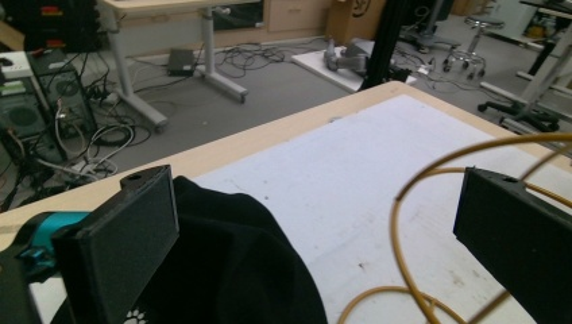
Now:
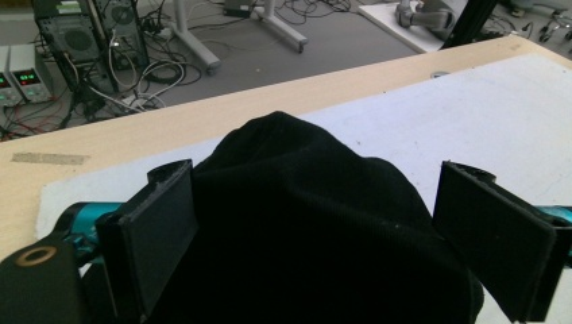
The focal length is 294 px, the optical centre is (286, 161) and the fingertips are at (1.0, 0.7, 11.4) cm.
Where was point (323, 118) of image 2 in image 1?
[240, 166]
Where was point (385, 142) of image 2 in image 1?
[284, 178]
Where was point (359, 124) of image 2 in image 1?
[266, 168]
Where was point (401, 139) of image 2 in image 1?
[297, 174]
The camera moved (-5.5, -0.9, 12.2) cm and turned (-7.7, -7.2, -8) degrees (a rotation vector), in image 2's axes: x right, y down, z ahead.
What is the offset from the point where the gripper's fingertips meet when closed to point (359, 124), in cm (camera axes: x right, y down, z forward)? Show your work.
Same point in image 1: (266, 168)
Lens distortion: small
Corrected for the turn = (266, 168) rotated by (7.7, 7.2, 8) degrees = (305, 128)
Parallax in x = 305 - 359 = -54 px
Pixels from centre = 305 - 286 = 19 px
Depth = (focal length * move right - pixels from centre * move ahead) / parallax = (294 * (-5.5) - 19 * 12.2) / (-54) = (-1617 - 231.8) / (-54) = -1848.8 / (-54) = 34.2 cm
Right of the camera = (x - centre x) * depth / focal length = (359 - 286) * 34.2 / 294 = 8.5 cm
Down from the camera = (y - centre y) * depth / focal length = (124 - 161) * 34.2 / 294 = -4.3 cm
From the fingertips = (right, down, depth) - fingertips = (8.5, -4.3, 34.2) - (1.0, 0.7, 11.4) = (7.5, -5.0, 22.8) cm
Between the fingers? no
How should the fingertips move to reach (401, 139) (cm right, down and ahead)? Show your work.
Same point in image 1: (297, 174)
Lens distortion: small
Corrected for the turn = (297, 174) rotated by (7.7, 7.2, 8) degrees = (335, 138)
Parallax in x = 335 - 401 = -66 px
Pixels from centre = 335 - 286 = 49 px
Depth = (focal length * move right - pixels from centre * move ahead) / parallax = (294 * (-5.5) - 49 * 12.2) / (-66) = (-1617 - 597.8) / (-66) = -2214.8 / (-66) = 33.6 cm
Right of the camera = (x - centre x) * depth / focal length = (401 - 286) * 33.6 / 294 = 13.1 cm
Down from the camera = (y - centre y) * depth / focal length = (139 - 161) * 33.6 / 294 = -2.5 cm
From the fingertips = (right, down, depth) - fingertips = (13.1, -2.5, 33.6) - (1.0, 0.7, 11.4) = (12.1, -3.2, 22.2) cm
Between the fingers? no
